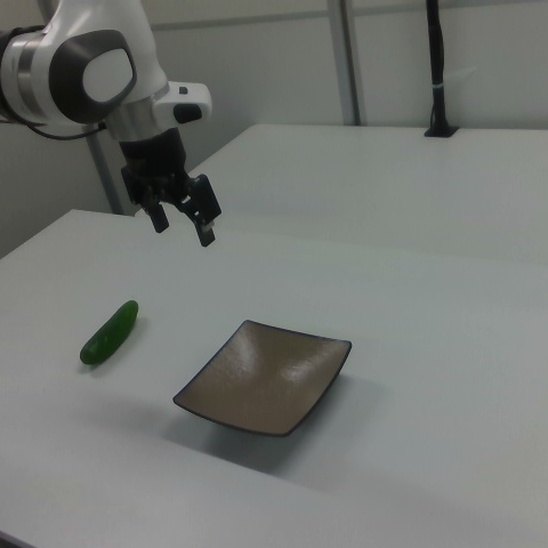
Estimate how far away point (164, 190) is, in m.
0.888
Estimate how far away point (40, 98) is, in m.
0.709
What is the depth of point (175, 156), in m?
0.864
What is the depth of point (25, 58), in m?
0.707
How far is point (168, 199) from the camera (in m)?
0.898
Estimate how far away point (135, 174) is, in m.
0.872
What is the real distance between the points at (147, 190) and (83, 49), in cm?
24.0
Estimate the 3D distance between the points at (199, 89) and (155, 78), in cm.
5.9
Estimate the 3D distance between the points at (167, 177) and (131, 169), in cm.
4.5
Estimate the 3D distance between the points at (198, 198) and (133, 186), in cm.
12.9
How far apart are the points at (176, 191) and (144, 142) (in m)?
0.073
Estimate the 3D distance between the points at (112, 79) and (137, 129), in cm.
9.4
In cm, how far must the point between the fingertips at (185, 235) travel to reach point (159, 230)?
4.5
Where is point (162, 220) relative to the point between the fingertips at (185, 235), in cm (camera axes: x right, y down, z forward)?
-3.5, -2.2, 1.9
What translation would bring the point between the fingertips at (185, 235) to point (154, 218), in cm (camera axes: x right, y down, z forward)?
-4.4, -2.4, 0.6
